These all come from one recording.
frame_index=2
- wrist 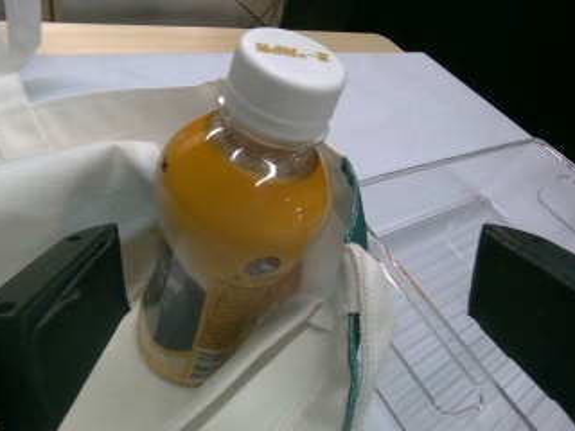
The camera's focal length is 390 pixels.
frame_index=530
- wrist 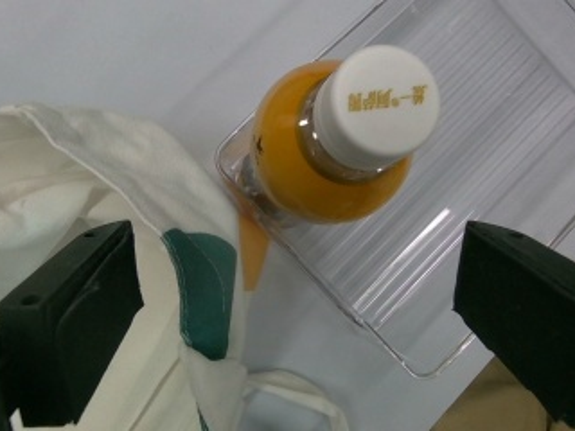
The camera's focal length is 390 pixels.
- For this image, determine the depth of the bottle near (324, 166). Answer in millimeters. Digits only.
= 119
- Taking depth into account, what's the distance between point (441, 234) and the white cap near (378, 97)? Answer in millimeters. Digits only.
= 212
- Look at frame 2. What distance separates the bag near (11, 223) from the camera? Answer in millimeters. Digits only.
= 136
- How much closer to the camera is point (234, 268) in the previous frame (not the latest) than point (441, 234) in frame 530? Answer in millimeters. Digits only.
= 171
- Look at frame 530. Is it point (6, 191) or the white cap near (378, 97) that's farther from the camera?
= point (6, 191)
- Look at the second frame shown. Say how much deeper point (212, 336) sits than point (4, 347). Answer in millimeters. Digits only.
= 89
